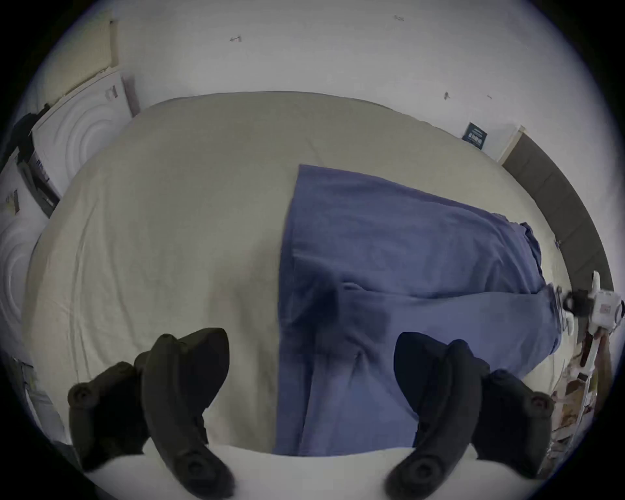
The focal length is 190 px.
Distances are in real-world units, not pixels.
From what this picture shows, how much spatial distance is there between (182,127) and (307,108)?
0.335 metres

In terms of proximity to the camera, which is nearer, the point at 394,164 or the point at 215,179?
the point at 215,179

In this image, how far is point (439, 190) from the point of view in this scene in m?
0.276

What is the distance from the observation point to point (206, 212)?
0.185 meters

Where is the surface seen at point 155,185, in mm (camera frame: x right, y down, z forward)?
(-236, -98, 199)

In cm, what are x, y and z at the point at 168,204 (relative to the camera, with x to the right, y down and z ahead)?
(-18.4, -5.9, 18.5)

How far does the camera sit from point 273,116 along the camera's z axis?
35.4cm

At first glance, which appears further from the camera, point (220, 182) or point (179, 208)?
point (220, 182)

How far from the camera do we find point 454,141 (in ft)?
1.887

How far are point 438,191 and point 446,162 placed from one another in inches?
7.83

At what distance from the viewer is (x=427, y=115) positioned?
63.5cm

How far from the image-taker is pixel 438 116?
62.5cm

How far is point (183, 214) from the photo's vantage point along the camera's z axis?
18.1 cm

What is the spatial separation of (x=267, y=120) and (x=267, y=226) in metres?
0.306

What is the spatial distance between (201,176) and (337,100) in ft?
2.050

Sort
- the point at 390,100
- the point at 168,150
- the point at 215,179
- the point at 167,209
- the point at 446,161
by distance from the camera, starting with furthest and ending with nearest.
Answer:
the point at 390,100
the point at 446,161
the point at 168,150
the point at 215,179
the point at 167,209

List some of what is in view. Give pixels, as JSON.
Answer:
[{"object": "shirt", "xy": [389, 270]}]

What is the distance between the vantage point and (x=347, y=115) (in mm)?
422
